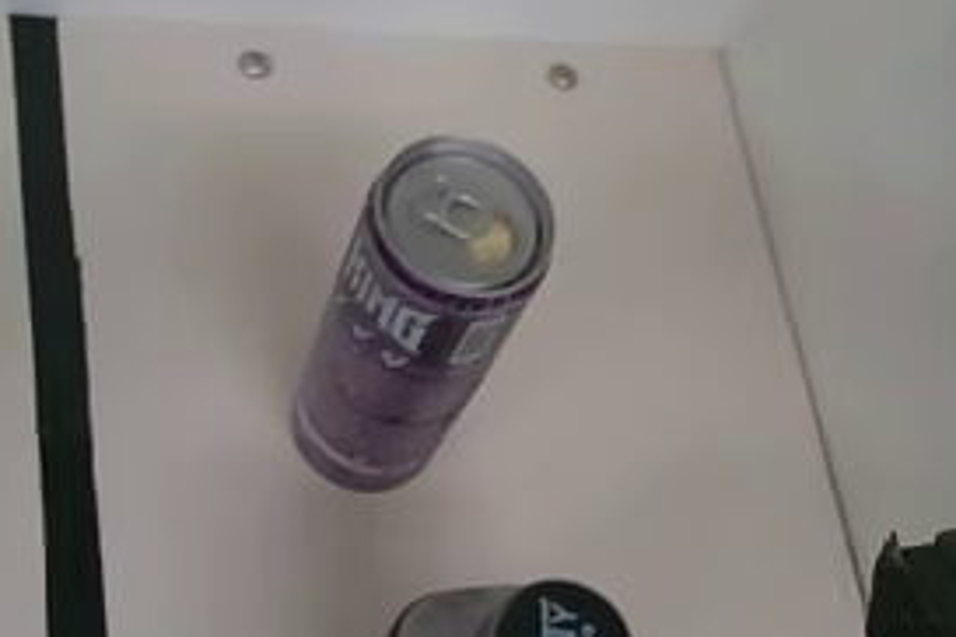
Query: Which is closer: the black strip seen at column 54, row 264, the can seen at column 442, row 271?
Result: The can is closest.
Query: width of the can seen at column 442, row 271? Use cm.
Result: My estimate is 5.4cm.
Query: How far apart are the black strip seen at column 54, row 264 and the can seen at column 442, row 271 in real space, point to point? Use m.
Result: Estimated: 0.201m.
